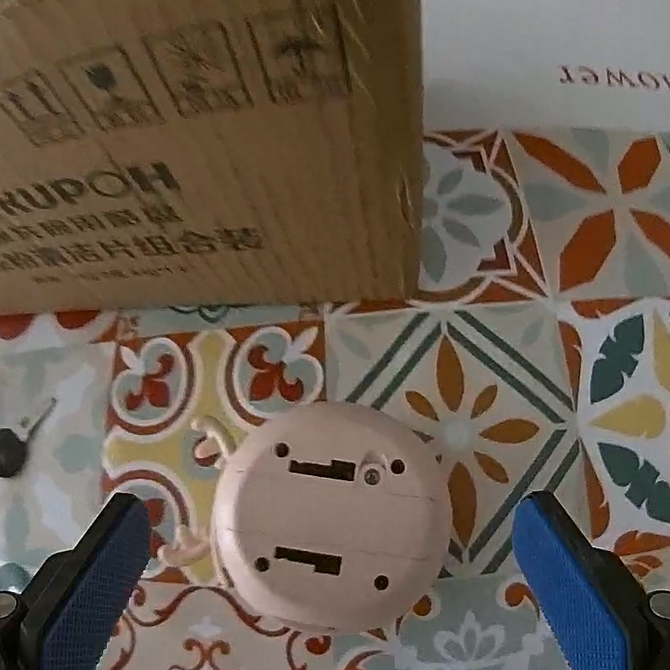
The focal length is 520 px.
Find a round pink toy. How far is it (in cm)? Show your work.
Pixel: (331, 507)
Endpoints: (213, 505), (449, 527)
Apparent size = sqrt((449 - 213)**2 + (527 - 505)**2) = 237 px
True size ~ 6.8 cm
Depth = focal length * true size / apparent size = 520 * 6.8 / 237 = 14.9 cm
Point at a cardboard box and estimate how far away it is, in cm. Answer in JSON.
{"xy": [154, 86], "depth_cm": 9.6}
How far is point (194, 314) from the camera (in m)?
0.210
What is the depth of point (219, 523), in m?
0.142
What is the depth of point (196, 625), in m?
0.162
